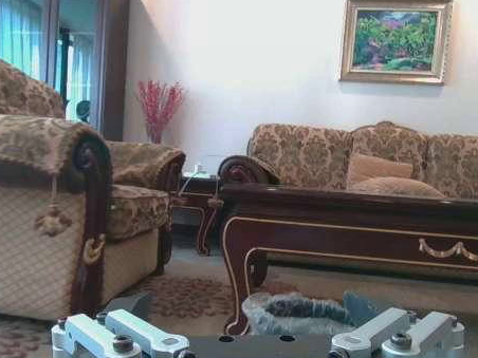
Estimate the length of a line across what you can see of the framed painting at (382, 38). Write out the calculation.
True span: about 78.9 cm
Edge pixels: (344, 37), (449, 42)
Span in the image = sqrt((449 - 344)^2 + (42 - 37)^2) = 105 px
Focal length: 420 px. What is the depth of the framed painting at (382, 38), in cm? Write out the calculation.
Distance = focal length * true span / span in the image = 420 * 78.9 / 105 = 315.6 cm
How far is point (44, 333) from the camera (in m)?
1.287
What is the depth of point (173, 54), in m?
3.541
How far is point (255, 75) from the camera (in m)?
3.444
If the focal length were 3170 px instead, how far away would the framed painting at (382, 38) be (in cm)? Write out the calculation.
Distance = focal length * true span / span in the image = 3170 * 78.9 / 105 = 2382.0 cm
